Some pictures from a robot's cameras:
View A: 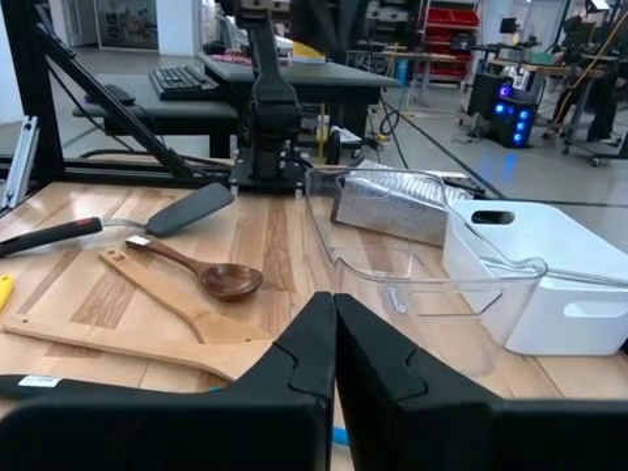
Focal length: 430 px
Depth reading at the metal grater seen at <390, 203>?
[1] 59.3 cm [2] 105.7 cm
1

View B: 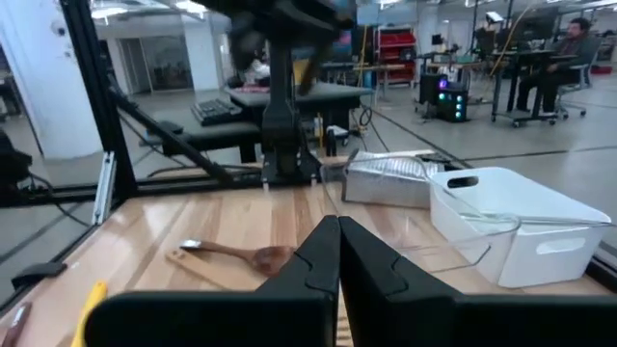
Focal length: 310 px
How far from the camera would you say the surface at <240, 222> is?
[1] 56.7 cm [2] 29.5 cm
1

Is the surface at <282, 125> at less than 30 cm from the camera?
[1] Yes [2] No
2

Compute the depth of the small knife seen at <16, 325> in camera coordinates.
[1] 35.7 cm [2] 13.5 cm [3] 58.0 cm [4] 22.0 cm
1

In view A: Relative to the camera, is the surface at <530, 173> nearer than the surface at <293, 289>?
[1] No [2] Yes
1

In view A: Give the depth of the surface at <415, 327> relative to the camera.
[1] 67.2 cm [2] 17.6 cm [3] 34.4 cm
3

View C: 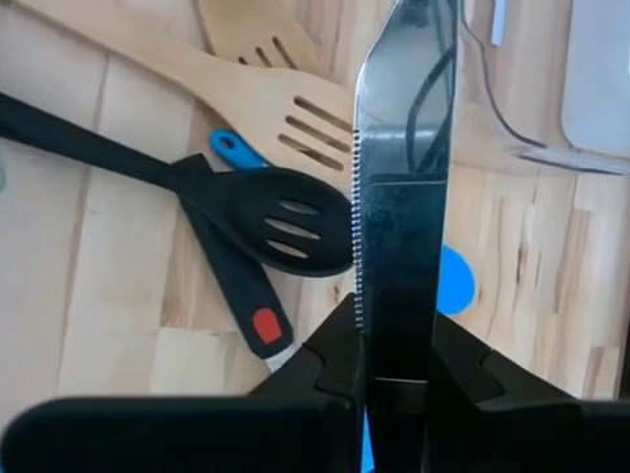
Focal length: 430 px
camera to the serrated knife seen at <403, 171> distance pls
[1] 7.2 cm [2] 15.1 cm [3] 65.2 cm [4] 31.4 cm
1

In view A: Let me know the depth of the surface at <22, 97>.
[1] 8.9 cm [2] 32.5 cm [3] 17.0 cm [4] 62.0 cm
4

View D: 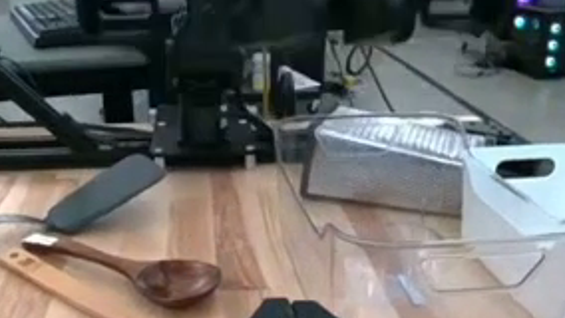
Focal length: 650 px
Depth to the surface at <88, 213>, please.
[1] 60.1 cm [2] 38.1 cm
1

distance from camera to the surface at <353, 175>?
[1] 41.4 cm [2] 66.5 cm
2

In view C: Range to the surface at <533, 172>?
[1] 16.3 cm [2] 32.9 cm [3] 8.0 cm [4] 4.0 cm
2

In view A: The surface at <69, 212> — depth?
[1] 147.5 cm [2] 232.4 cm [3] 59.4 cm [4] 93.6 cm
3

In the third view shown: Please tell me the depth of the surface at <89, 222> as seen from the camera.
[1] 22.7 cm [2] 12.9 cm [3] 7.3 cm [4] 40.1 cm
1

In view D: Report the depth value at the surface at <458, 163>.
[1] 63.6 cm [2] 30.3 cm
1

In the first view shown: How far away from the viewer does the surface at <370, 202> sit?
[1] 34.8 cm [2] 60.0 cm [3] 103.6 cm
2

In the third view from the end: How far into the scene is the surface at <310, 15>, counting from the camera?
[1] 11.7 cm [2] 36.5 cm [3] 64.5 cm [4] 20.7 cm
2

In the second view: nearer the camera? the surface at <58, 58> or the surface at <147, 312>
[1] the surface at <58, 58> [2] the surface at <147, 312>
2

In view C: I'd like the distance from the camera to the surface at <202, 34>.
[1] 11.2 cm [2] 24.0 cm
2

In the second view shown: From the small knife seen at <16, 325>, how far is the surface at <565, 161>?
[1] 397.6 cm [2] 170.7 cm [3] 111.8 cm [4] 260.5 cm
1

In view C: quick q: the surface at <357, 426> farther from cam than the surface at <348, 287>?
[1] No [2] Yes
1

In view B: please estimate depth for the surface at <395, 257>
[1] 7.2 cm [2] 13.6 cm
1

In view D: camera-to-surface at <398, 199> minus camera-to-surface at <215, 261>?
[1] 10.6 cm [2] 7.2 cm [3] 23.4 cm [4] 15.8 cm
1

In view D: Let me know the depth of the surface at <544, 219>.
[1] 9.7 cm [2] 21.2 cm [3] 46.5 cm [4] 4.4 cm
3

